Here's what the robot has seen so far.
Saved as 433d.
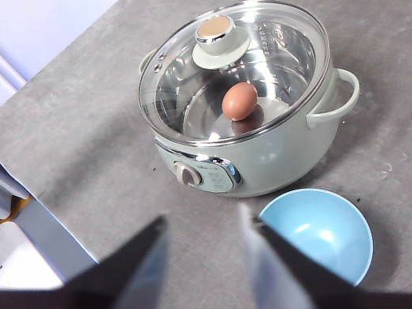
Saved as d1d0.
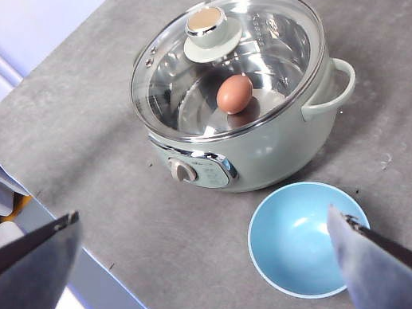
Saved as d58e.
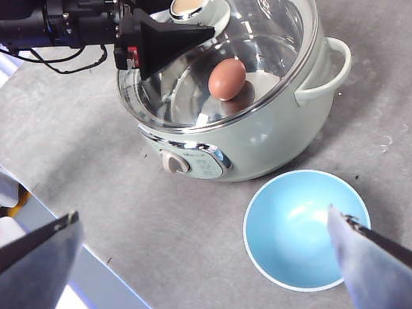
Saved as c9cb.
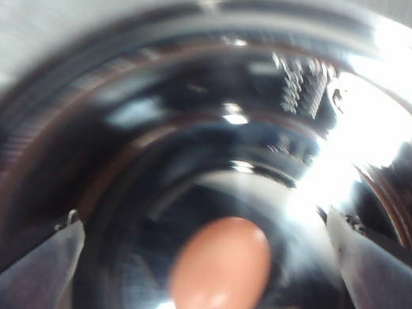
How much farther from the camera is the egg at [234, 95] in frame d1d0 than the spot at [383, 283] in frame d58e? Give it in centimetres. 36.3 cm.
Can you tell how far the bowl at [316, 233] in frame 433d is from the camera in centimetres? Approx. 41.5 cm.
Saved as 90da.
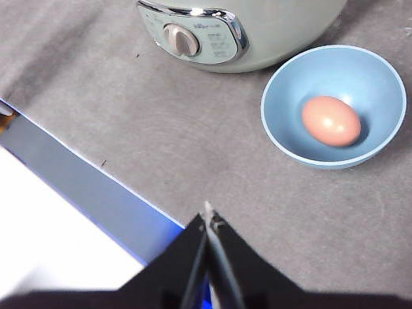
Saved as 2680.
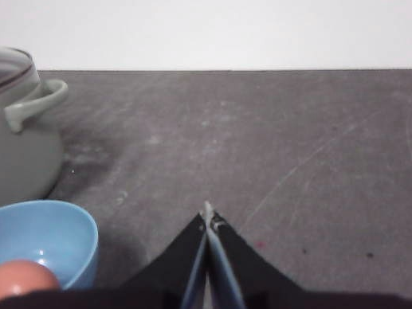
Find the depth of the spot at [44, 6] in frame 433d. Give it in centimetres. Approx. 139.9 cm.
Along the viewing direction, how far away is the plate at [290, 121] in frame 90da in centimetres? Approx. 36.3 cm.
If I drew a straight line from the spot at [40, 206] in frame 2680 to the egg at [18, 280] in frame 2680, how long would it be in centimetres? Approx. 6.3 cm.
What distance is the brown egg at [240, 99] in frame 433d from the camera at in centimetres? Approx. 47.0 cm.
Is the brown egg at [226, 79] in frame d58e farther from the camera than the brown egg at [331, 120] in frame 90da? Yes.
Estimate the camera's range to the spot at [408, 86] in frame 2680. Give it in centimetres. Approx. 63.3 cm.
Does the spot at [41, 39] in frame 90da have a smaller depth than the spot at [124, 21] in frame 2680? Yes.
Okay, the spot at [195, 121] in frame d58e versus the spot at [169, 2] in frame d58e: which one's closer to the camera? The spot at [169, 2] in frame d58e.
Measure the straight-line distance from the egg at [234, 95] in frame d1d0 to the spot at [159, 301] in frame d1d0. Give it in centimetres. Approx. 27.3 cm.
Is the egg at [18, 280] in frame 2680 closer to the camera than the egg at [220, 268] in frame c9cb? No.
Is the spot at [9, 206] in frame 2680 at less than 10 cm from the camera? No.
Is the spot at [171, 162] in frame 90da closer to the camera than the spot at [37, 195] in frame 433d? Yes.
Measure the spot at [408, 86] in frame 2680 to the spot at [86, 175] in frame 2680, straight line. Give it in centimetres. Approx. 55.8 cm.
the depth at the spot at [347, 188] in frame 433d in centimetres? Approx. 44.6 cm.
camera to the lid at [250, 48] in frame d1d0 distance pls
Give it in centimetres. Approx. 50.6 cm.
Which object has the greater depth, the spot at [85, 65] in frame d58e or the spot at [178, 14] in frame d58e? The spot at [85, 65] in frame d58e.
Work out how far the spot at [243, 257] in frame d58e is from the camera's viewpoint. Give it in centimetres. Approx. 41.5 cm.
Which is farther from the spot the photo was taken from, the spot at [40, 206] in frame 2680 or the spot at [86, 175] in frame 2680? The spot at [86, 175] in frame 2680.
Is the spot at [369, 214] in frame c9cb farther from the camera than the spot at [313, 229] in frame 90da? No.
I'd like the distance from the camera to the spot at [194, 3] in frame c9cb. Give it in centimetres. Approx. 16.0 cm.
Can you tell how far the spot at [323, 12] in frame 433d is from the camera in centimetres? Approx. 64.7 cm.
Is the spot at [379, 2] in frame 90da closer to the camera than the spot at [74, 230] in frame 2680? No.
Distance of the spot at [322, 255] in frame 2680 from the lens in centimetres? Approx. 30.3 cm.
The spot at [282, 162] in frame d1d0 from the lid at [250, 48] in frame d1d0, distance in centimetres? Approx. 18.8 cm.
